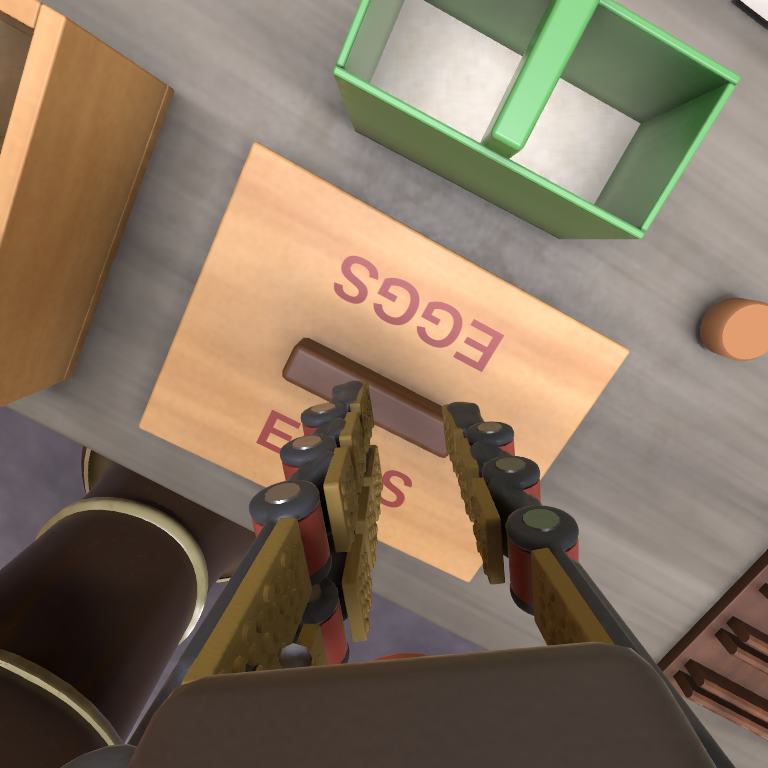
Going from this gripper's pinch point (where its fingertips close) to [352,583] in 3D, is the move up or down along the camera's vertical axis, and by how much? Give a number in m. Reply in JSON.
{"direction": "down", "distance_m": 0.023}

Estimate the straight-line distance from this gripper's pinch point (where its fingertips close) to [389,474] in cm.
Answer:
12.7

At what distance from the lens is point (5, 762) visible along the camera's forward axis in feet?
1.030

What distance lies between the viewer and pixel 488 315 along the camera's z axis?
0.860 feet

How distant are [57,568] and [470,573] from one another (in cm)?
47.4

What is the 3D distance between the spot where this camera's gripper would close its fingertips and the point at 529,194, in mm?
114

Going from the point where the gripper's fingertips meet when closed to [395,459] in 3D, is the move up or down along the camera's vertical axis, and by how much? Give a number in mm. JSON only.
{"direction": "down", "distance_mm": 21}

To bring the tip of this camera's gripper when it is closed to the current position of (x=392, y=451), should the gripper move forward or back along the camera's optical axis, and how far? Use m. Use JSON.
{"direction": "forward", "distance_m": 0.119}

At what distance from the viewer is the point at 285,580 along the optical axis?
87 mm

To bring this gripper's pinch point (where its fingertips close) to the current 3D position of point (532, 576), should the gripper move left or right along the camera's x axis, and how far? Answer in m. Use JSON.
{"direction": "right", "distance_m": 0.021}

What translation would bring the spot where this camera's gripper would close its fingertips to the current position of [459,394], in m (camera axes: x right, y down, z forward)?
(0.033, -0.018, 0.108)

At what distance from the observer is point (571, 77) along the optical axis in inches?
8.31

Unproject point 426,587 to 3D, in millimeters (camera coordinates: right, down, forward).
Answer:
(29, 139, 331)

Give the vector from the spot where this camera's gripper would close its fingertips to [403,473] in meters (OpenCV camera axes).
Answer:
(0.002, 0.030, 0.123)

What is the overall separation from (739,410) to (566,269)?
0.138 metres

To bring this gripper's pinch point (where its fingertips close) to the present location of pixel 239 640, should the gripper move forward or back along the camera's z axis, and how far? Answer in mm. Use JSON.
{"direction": "back", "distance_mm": 97}

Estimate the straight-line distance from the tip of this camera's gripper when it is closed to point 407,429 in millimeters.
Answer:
89

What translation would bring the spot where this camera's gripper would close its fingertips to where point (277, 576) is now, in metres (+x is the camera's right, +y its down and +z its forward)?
(-0.028, 0.010, -0.083)

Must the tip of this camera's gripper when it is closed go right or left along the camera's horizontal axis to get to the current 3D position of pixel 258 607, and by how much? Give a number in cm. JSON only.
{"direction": "left", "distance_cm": 2.9}
